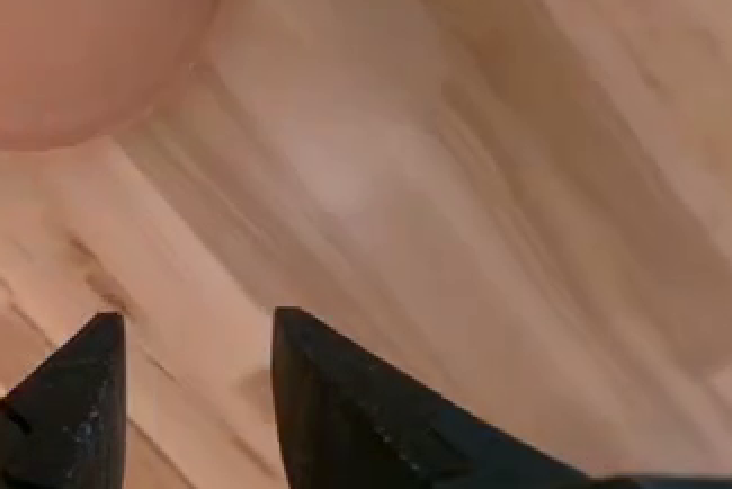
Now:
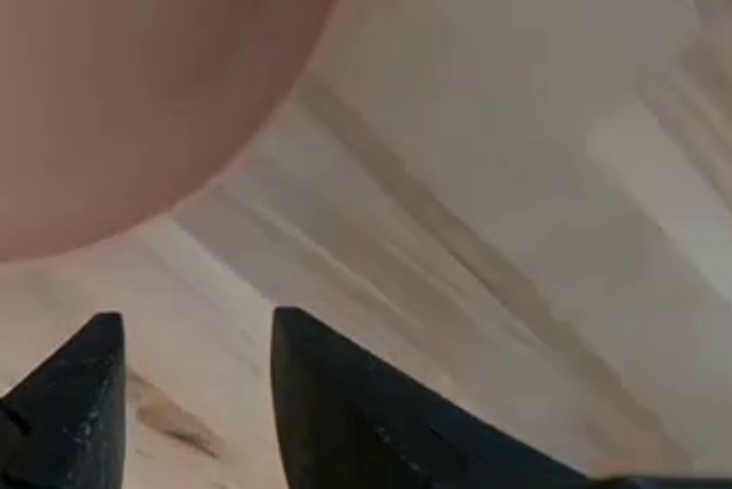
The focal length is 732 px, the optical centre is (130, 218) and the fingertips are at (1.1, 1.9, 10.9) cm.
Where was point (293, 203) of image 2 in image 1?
[192, 145]
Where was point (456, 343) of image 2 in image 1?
[301, 271]
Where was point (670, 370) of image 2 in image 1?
[448, 318]
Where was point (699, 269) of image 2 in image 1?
[462, 240]
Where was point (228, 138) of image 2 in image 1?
[152, 92]
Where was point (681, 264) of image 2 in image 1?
[449, 235]
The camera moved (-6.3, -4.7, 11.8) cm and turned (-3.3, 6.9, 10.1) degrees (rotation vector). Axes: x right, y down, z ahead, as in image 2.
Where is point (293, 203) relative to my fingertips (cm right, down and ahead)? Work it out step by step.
Same point in image 1: (192, 145)
Lens distortion: small
Corrected for the turn = (192, 145) rotated by (3.3, -6.9, -10.1) degrees = (87, 100)
Shift in x = 87 - 293 = -206 px
Pixels from centre = 87 - 130 = -43 px
Depth = (focal length * move right - pixels from centre * move ahead) / shift = (732 * (-6.3) - (-43) * 11.8) / (-206) = (-4611.6 - (-507.4)) / (-206) = -4104.2 / (-206) = 19.9 cm
Right of the camera = (x - centre x) * depth / focal length = (293 - 130) * 19.9 / 732 = 4.4 cm
Down from the camera = (y - centre y) * depth / focal length = (203 - 218) * 19.9 / 732 = -0.4 cm
From the fingertips = (right, down, depth) - fingertips = (4.4, -0.4, 19.9) - (1.1, 1.9, 10.9) = (3.3, -2.3, 9.0) cm
Between the fingers? no
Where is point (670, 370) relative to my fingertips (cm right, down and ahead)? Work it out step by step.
Same point in image 1: (448, 318)
Lens distortion: small
Corrected for the turn = (448, 318) rotated by (3.3, -6.9, -10.1) degrees = (355, 225)
Shift in x = 355 - 670 = -315 px
Pixels from centre = 355 - 130 = 225 px
Depth = (focal length * move right - pixels from centre * move ahead) / shift = (732 * (-6.3) - 225 * 11.8) / (-315) = (-4611.6 - 2655) / (-315) = -7266.6 / (-315) = 23.1 cm
Right of the camera ~ 17.2 cm
Down from the camera ~ 4.9 cm
From the fingertips = (right, down, depth) - fingertips = (17.2, 4.9, 23.1) - (1.1, 1.9, 10.9) = (16.1, 3.0, 12.2) cm
Between the fingers? no
